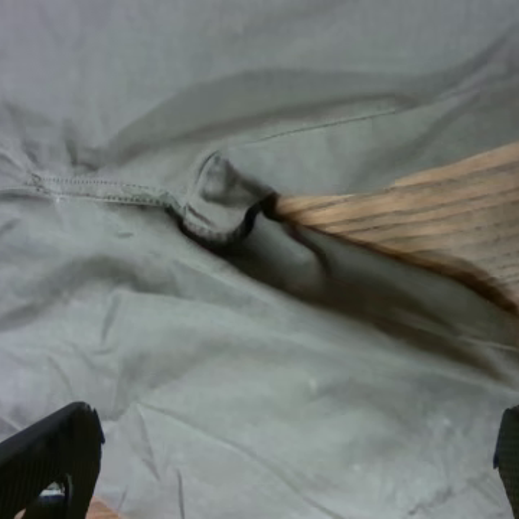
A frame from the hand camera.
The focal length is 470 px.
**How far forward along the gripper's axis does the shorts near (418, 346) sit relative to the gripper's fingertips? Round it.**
Roughly 4in.

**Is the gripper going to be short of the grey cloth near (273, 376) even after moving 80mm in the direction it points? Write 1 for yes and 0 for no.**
1

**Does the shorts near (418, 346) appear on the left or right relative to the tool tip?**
Right, as far as I can tell.

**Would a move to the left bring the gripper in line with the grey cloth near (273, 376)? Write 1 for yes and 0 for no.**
1

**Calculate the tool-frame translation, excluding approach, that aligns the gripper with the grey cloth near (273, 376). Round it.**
Move the gripper 1in to the left and 3in down.

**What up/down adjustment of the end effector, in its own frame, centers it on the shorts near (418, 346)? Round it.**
The gripper's vertical error to the shorts near (418, 346), expressed in its own frame, is 2in down.

